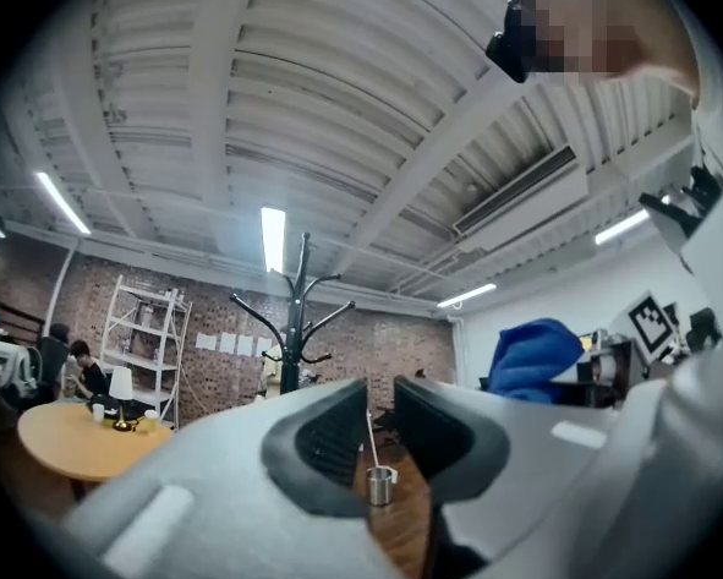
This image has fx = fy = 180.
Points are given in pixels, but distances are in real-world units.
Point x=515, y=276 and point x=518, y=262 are one foot apart.
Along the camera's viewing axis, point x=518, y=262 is nine feet out.
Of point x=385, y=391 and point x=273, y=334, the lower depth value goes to point x=273, y=334.
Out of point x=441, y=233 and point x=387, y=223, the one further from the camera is point x=441, y=233.
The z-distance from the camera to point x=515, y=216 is five feet.
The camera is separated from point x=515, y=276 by nine feet.
